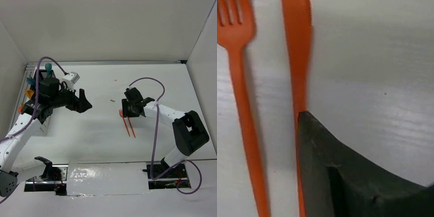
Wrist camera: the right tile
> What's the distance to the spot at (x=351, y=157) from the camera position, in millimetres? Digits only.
97
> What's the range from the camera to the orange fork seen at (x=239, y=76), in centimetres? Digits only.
17.7
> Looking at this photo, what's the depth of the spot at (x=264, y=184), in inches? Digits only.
8.3
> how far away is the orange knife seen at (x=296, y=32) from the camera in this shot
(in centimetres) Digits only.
17.0
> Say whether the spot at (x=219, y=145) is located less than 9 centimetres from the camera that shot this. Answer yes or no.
no
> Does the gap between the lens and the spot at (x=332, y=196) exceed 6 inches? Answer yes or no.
no
